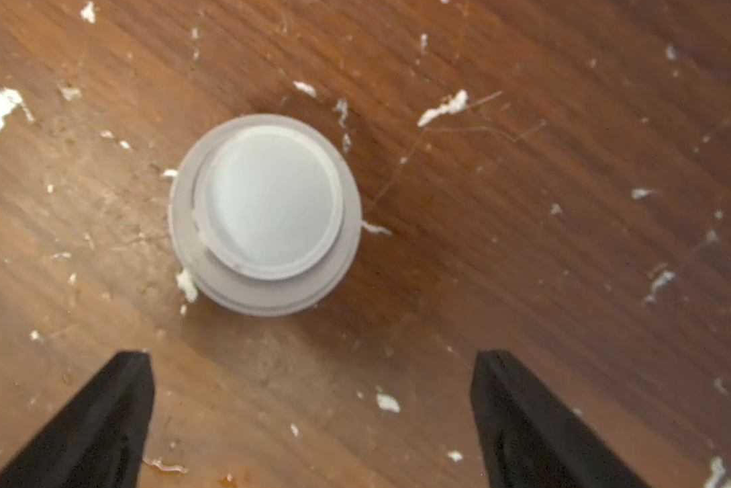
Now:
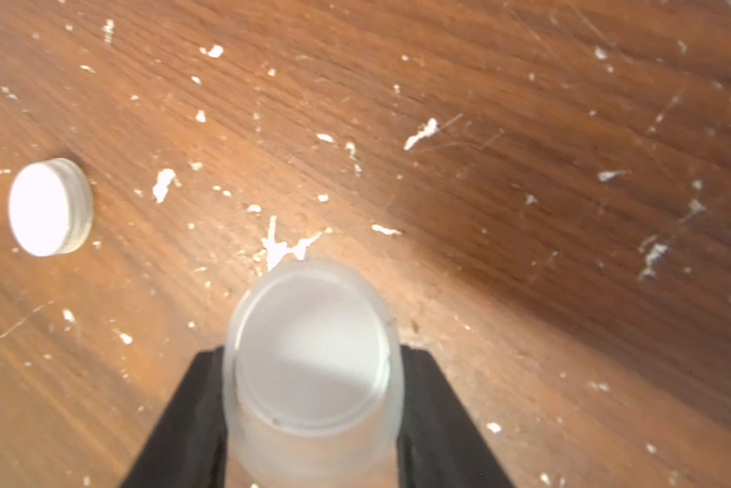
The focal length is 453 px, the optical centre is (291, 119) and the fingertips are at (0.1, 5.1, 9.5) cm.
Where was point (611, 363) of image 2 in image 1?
[590, 388]
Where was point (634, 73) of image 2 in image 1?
[696, 84]
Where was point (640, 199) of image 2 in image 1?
[663, 223]
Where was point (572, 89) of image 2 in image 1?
[632, 89]
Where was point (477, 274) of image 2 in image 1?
[474, 290]
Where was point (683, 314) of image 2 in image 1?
[669, 342]
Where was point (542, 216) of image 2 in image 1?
[563, 229]
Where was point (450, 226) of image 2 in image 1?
[455, 231]
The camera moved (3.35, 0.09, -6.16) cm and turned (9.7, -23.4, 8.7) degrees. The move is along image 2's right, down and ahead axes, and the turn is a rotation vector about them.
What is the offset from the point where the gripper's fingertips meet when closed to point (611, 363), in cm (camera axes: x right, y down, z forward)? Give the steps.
Match in image 1: (590, 388)
Lens distortion: small
Without the rotation = (590, 388) rotated by (-9.7, 23.4, -8.7) degrees = (1194, 618)
Disparity in x = 1194 - 611 = 583 px
Pixels from centre = 1194 - 291 = 903 px
Depth = (focal length × move right - pixels from centre × move ahead) / disparity = (453 × 3.35 - 903 × (-6.16)) / 583 = (1517.55 - (-5562.48)) / 583 = 7080.03 / 583 = 12.1 cm
Right of the camera ≈ 8.5 cm
Down from the camera ≈ 6.1 cm
Offset = (right, down, depth) - fingertips = (8.5, 6.1, 12.1) - (0.1, 5.1, 9.5) = (8.4, 1.0, 2.6) cm
If I closed now, would that point be between the fingertips? no
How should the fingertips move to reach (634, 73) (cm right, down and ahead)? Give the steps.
Match in image 1: (696, 84)
Lens distortion: small
Without the rotation = (696, 84) rotated by (-9.7, 23.4, -8.7) degrees = (1238, 38)
Disparity in x = 1238 - 634 = 604 px
Pixels from centre = 1238 - 291 = 947 px
Depth = (focal length × move right - pixels from centre × move ahead) / disparity = (453 × 3.35 - 947 × (-6.16)) / 604 = (1517.55 - (-5833.52)) / 604 = 7351.07 / 604 = 12.2 cm
Right of the camera = (x - centre x) × depth / focal length = (634 - 291) × 12.2 / 453 = 9.2 cm
Down from the camera = (y - centre y) × depth / focal length = (73 - 119) × 12.2 / 453 = -1.2 cm
Offset = (right, down, depth) - fingertips = (9.2, -1.2, 12.2) - (0.1, 5.1, 9.5) = (9.1, -6.3, 2.7) cm
If I closed now, would that point be between the fingertips? no
